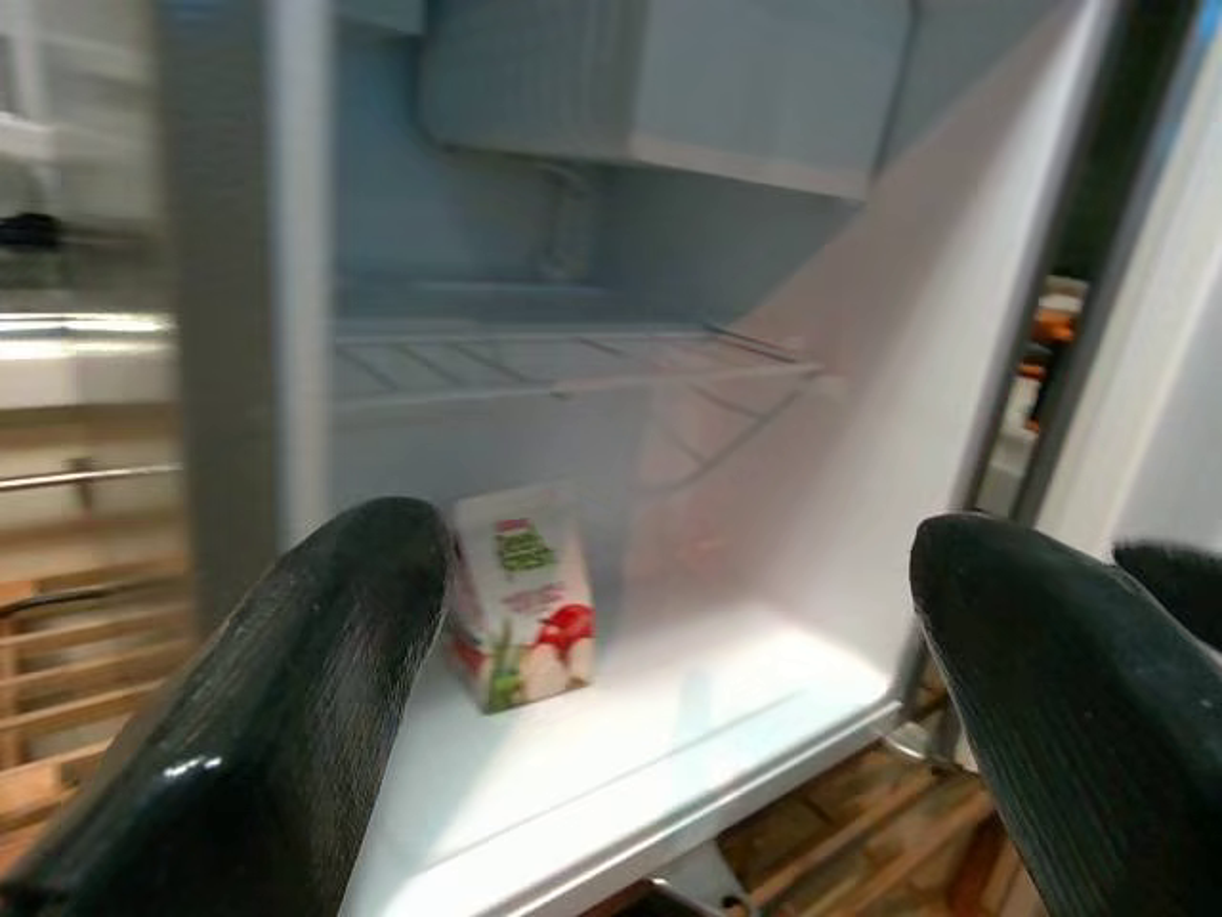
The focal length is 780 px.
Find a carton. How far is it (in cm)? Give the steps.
Position in the image: (520, 595)
Edges: (500, 491), (535, 702)
Size in pixels = √((535 − 500)² + (702 − 491)²) = 214 px
Actual size ≈ 11.4 cm
Depth = focal length × actual size / size in pixels = 780 × 11.4 / 214 = 41.6 cm
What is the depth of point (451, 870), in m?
0.319
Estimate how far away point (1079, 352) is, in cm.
36.5
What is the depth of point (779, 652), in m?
0.486
